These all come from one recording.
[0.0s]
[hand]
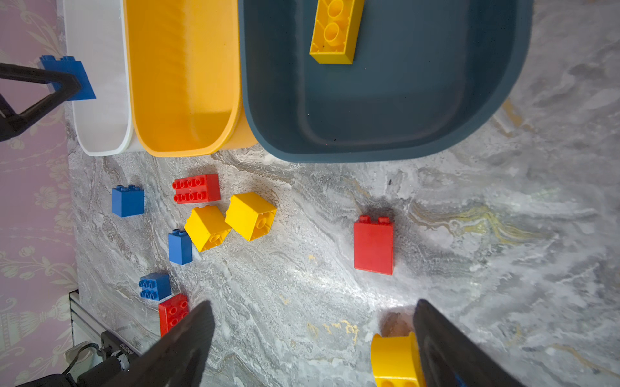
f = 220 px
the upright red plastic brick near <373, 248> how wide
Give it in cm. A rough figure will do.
3
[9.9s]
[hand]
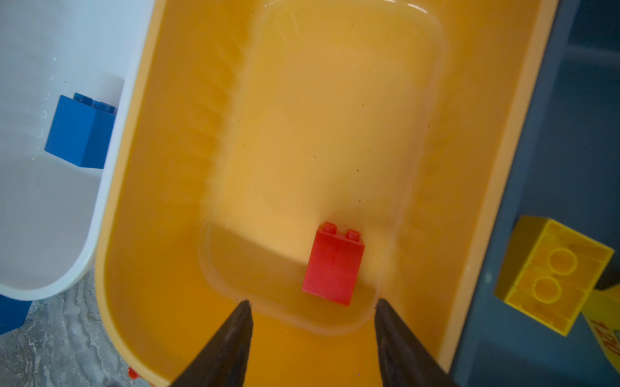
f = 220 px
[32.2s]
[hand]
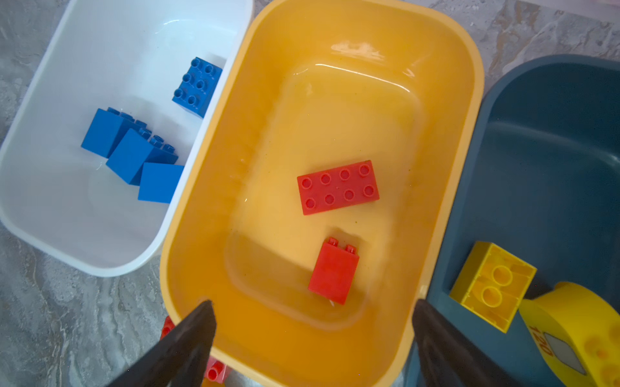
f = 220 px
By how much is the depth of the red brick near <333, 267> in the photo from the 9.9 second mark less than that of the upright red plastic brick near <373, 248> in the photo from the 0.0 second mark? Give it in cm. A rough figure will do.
4
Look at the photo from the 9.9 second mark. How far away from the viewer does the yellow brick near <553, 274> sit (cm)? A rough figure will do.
12
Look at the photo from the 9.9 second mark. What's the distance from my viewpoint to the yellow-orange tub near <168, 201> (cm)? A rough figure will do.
13
